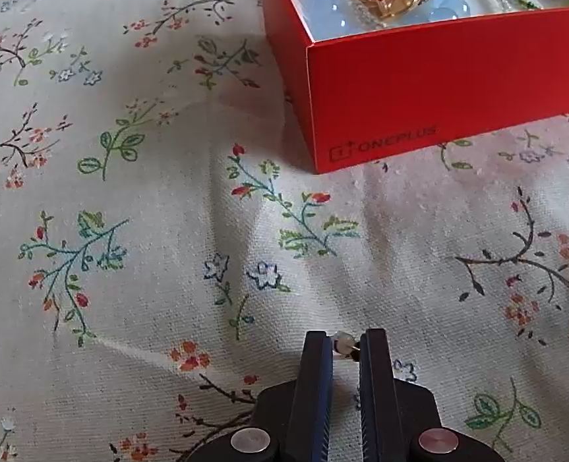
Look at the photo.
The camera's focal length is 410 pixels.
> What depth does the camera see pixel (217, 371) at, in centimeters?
13.5 cm
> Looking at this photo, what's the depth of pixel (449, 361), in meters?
0.132 m
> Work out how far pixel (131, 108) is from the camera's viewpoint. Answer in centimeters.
19.7 cm
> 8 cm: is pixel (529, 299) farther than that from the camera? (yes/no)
yes
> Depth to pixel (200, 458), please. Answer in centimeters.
7.5 cm
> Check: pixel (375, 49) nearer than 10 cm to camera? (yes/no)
no
